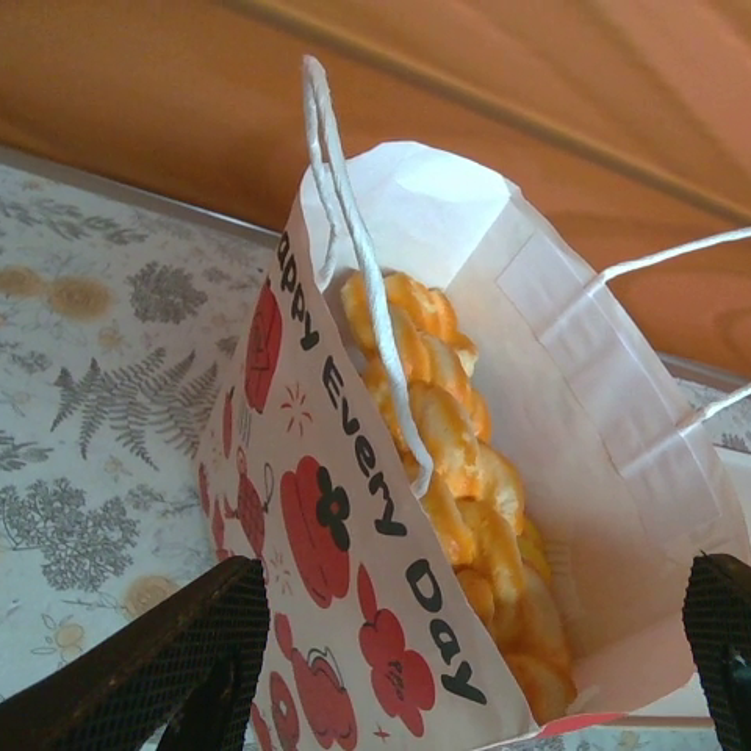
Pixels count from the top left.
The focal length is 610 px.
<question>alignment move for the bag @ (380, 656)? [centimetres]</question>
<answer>3.1 centimeters left, 10.1 centimeters down</answer>
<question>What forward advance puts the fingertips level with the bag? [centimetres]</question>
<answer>6.8 centimeters</answer>
